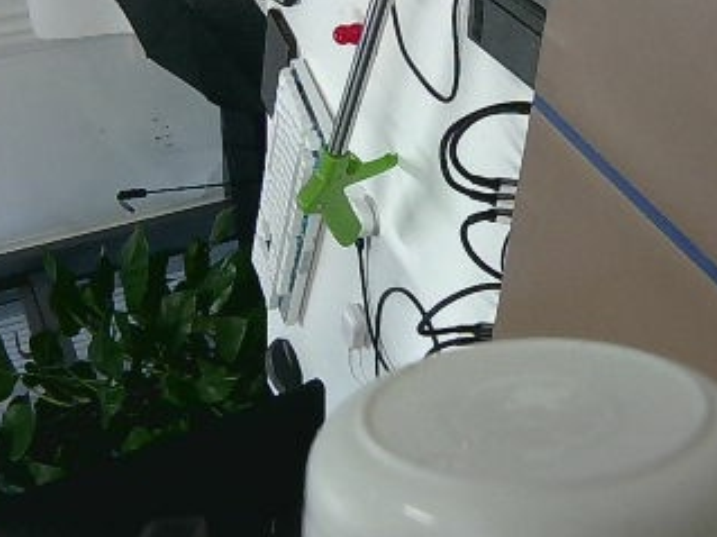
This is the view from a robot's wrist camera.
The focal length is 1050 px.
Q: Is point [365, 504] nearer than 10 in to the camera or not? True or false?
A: True
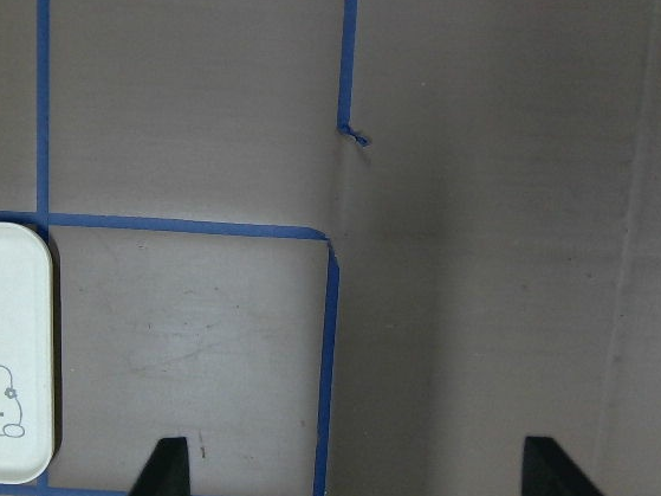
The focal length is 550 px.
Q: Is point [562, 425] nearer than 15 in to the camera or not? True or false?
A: False
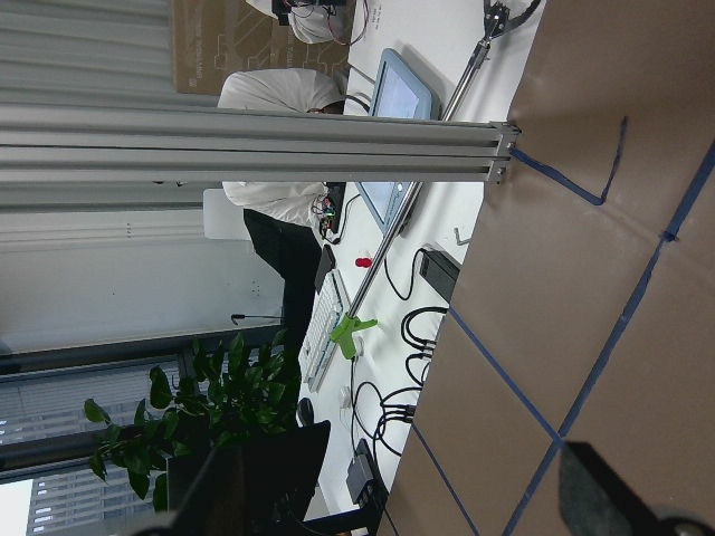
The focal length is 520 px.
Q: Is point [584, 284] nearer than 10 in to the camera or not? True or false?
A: False
